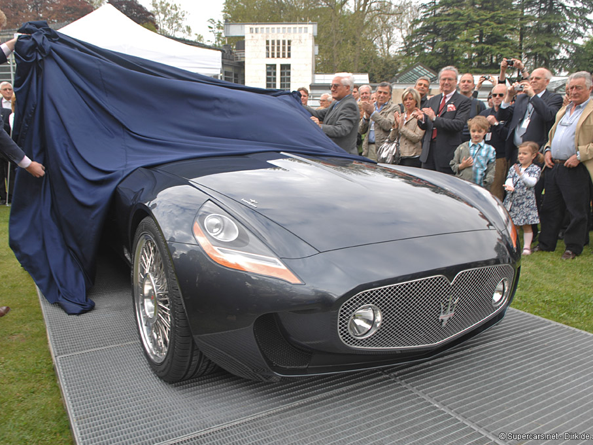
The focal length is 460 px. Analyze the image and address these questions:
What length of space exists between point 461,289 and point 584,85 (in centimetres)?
384

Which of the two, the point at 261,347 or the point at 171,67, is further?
the point at 171,67

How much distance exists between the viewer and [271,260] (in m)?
1.72

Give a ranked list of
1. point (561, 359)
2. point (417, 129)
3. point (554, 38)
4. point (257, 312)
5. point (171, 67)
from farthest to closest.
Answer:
point (554, 38), point (417, 129), point (171, 67), point (561, 359), point (257, 312)

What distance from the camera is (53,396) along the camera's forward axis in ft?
7.03

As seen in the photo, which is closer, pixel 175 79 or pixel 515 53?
pixel 175 79

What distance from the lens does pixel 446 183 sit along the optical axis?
2.65 metres

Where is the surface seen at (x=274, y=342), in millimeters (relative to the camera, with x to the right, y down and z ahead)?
(-82, 453, 1752)

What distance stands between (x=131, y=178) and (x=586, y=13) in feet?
176

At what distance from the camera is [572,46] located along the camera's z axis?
43.3 m

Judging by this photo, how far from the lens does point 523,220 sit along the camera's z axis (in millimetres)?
4971

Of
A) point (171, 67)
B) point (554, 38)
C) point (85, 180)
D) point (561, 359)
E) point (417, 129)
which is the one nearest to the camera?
point (561, 359)

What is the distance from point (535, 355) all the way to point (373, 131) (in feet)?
15.7

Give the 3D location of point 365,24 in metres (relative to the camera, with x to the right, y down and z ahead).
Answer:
(6.45, -18.49, 43.61)

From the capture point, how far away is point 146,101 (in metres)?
3.16

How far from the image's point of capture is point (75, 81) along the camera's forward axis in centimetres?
310

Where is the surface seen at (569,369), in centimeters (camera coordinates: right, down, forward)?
(131, 71, 227)

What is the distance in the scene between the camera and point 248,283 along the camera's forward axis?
1.68m

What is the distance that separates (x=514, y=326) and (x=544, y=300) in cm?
90

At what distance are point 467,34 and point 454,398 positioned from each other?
48.5 m

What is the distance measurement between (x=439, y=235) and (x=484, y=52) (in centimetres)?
4716

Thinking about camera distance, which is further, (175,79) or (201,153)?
(175,79)

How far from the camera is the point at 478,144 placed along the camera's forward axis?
508 cm
